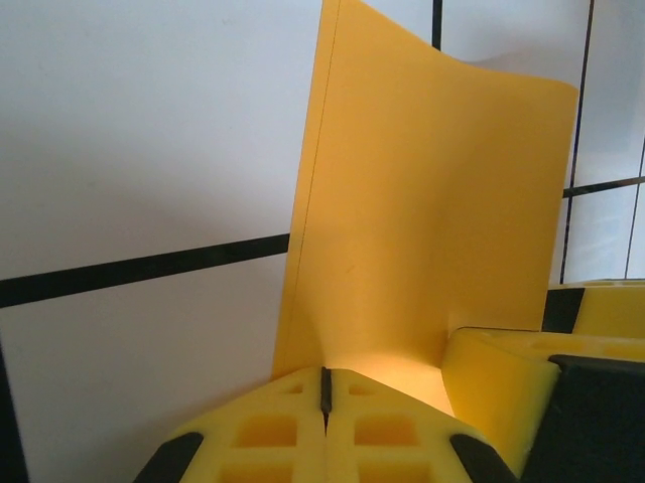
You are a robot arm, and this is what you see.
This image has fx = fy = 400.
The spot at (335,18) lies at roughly 0.082 metres from the camera.
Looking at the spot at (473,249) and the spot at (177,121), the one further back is the spot at (473,249).
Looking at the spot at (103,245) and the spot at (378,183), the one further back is the spot at (378,183).
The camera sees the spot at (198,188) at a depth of 0.070 metres.
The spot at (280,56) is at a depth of 0.076 metres.
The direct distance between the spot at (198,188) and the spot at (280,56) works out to 0.030 metres.
